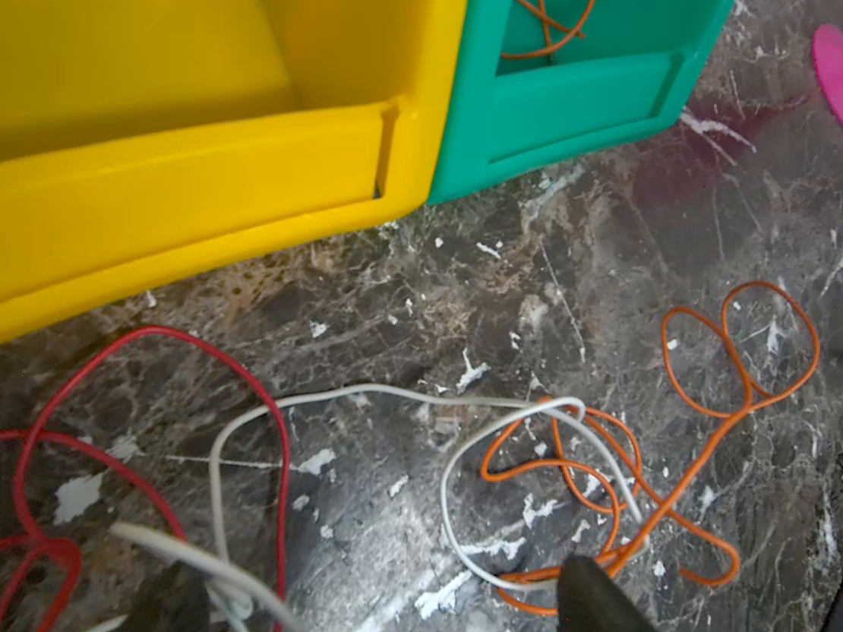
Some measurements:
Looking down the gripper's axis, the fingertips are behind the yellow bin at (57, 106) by 66 millimetres.
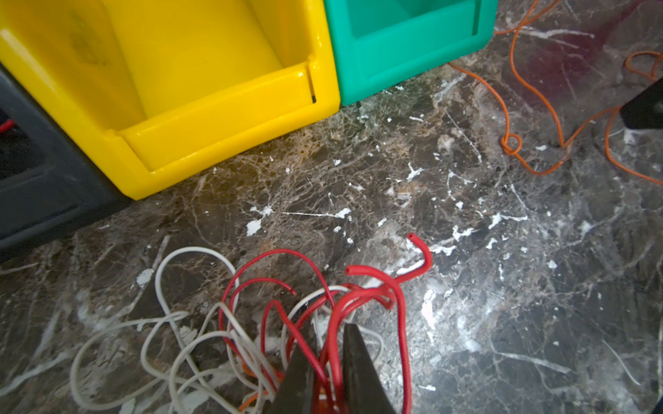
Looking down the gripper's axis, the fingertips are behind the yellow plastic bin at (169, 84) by 117 millimetres.
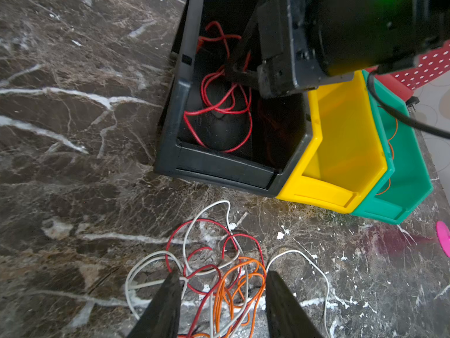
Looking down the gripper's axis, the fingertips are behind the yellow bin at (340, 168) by 173 millimetres.
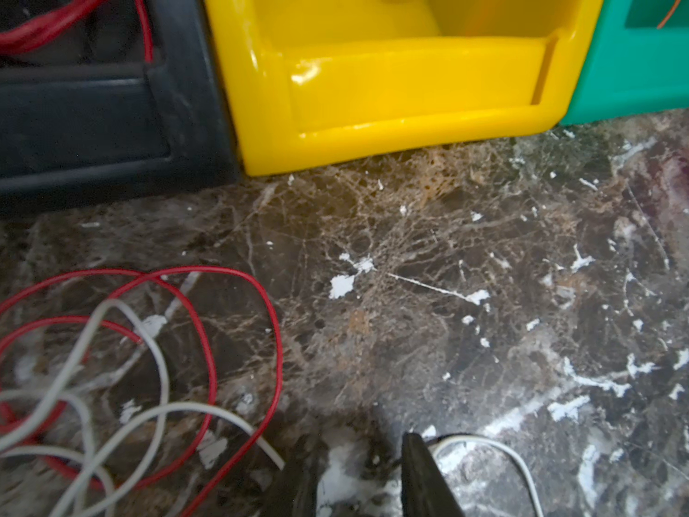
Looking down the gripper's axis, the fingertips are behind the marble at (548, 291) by 55 millimetres.
